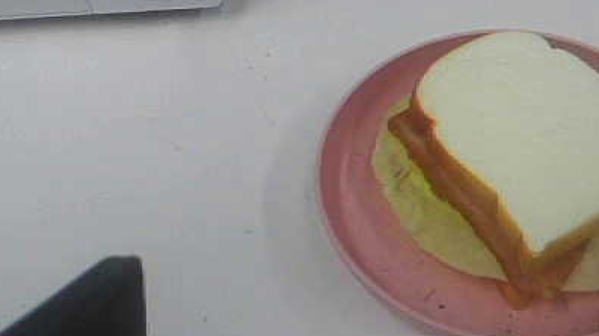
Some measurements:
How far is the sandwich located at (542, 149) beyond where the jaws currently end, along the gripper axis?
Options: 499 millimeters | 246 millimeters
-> 246 millimeters
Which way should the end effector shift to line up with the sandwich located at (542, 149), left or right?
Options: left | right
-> right
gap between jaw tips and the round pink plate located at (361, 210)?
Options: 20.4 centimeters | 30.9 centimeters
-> 30.9 centimeters
